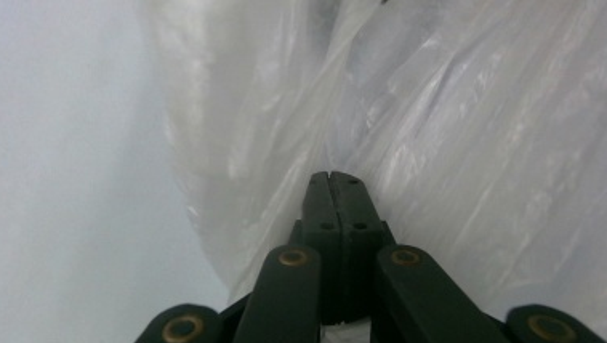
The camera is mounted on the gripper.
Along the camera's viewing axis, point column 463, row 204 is 0.13m out.
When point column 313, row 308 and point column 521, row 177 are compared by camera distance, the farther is point column 521, row 177.
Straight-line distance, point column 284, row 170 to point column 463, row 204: 0.07m.
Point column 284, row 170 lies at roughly 0.12m from the camera.
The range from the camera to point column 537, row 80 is 0.14m.
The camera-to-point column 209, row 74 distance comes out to 0.12m.
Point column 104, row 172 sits 0.13m from the camera.
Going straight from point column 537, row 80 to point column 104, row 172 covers 0.17m.
